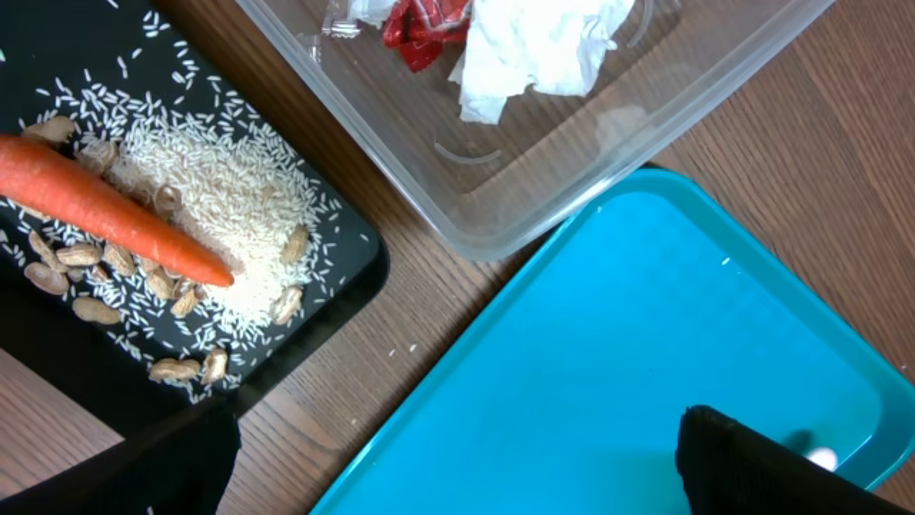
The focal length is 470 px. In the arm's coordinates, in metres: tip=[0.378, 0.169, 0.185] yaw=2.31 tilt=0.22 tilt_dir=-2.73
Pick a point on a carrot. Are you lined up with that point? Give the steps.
Carrot: at (46, 183)
Spot straight below the gripper: (435, 238)
Error right in the picture ≈ -0.191 m
Error up in the picture ≈ 0.035 m
Picture right, in the arm's axes = (cos(yaw), sin(yaw)) = (cos(2.31), sin(2.31)) = (-0.674, 0.739)
Picture up, in the arm's axes = (-sin(yaw), cos(yaw)) = (-0.739, -0.674)
Move = error right · picture right + error up · picture up = -0.191 · (-0.674, 0.739) + 0.035 · (-0.739, -0.674) = (0.103, -0.165) m
Target = tip + move = (0.378, 0.169) + (0.103, -0.165) = (0.481, 0.004) m
Length of the move = √(0.103² + (-0.165)²) = 0.195 m
Lined up (within 0.02 m)? 0.195 ≥ 0.02, so no
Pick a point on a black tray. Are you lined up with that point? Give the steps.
Black tray: at (65, 37)
Spot straight below the gripper: (435, 238)
Error right in the picture ≈ -0.190 m
Error up in the picture ≈ 0.107 m
Picture right, in the arm's axes = (cos(yaw), sin(yaw)) = (cos(2.31), sin(2.31)) = (-0.674, 0.739)
Picture up, in the arm's axes = (-sin(yaw), cos(yaw)) = (-0.739, -0.674)
Move = error right · picture right + error up · picture up = -0.190 · (-0.674, 0.739) + 0.107 · (-0.739, -0.674) = (0.049, -0.213) m
Target = tip + move = (0.378, 0.169) + (0.049, -0.213) = (0.427, -0.044) m
Length of the move = √(0.049² + (-0.213)²) = 0.219 m
Lined up (within 0.02 m)? 0.219 ≥ 0.02, so no
